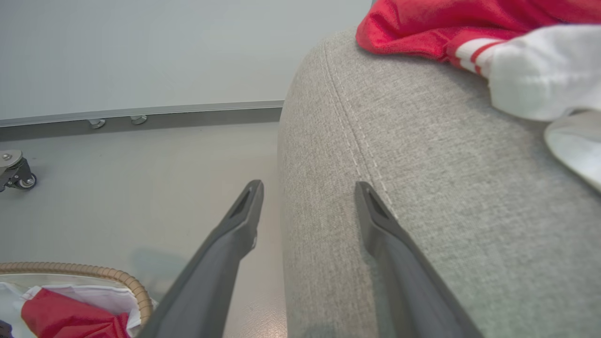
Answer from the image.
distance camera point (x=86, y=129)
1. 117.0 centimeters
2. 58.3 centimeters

2

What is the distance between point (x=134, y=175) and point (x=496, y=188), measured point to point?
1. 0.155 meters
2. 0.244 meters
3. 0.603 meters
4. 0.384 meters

3

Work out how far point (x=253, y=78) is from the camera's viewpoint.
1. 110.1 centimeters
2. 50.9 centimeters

2

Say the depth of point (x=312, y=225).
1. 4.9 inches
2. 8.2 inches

1

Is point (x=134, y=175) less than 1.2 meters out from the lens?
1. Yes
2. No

1

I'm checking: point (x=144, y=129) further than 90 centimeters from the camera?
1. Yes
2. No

2

